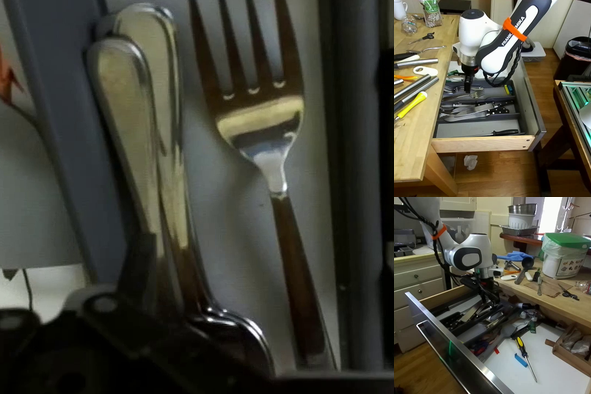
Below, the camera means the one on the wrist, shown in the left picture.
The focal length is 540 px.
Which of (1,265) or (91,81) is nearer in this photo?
(91,81)

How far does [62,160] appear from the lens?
202 mm

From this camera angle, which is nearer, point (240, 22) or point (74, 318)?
point (74, 318)

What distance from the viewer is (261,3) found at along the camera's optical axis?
0.684 feet

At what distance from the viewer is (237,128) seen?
22.8 cm

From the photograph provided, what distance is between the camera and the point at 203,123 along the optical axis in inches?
9.18

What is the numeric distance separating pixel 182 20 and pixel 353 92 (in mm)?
74

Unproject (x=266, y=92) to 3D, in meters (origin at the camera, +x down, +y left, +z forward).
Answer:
(-0.043, -0.028, 0.220)

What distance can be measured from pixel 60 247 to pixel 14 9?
0.120m

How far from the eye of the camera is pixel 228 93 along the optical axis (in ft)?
0.730

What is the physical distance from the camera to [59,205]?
250 millimetres

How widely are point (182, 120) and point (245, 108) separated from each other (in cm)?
2.7

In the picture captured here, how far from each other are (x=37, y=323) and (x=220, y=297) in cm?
17.1

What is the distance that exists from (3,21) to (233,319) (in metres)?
0.169

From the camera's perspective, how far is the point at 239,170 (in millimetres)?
242

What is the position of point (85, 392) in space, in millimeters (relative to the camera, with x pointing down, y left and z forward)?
(42, 24, 116)

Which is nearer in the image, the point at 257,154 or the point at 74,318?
the point at 74,318

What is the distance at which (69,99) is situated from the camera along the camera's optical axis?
0.204 m

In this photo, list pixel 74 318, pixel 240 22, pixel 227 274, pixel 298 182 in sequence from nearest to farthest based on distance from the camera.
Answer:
1. pixel 74 318
2. pixel 240 22
3. pixel 298 182
4. pixel 227 274

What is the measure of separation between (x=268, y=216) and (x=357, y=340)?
0.261 ft

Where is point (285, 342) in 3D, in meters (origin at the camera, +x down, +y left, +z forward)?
(0.076, -0.046, 0.282)

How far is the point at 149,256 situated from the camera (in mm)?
140

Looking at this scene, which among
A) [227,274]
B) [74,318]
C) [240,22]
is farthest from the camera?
[227,274]
